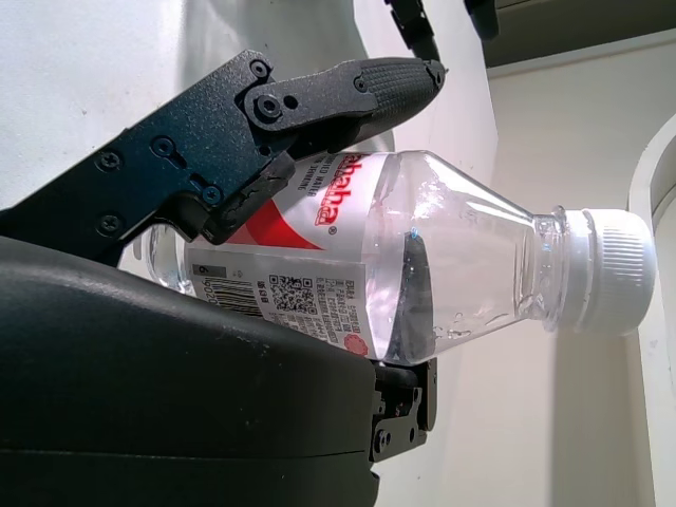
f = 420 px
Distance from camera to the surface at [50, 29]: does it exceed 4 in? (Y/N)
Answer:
Y
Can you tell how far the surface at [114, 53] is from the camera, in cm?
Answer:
roughly 16.5 cm
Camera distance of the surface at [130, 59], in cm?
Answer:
roughly 17.2 cm
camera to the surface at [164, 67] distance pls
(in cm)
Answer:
roughly 18.6 cm
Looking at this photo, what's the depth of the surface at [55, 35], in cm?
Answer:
roughly 14.6 cm
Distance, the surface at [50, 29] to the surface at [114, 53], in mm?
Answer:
roughly 23 mm
